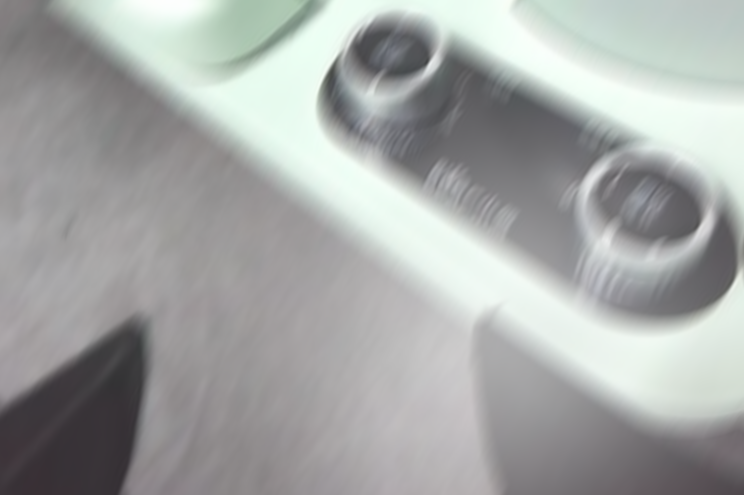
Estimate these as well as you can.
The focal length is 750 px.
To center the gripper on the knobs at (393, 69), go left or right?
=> right
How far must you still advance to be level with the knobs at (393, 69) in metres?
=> It's 0.118 m.
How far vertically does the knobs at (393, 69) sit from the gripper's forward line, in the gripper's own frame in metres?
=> 0.016 m up in the wrist view.
